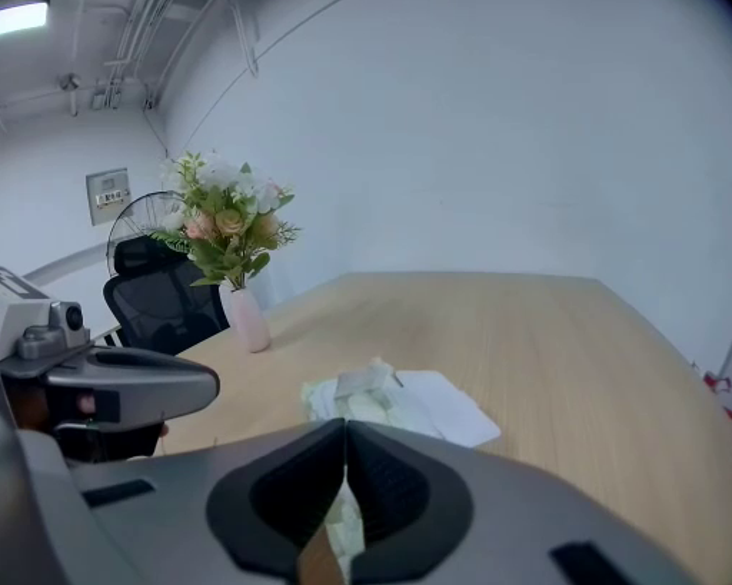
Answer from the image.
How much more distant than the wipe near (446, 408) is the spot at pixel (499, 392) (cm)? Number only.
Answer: 5.7
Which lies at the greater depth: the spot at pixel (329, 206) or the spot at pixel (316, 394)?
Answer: spot at pixel (329, 206)
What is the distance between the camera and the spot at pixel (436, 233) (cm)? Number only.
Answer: 77.4
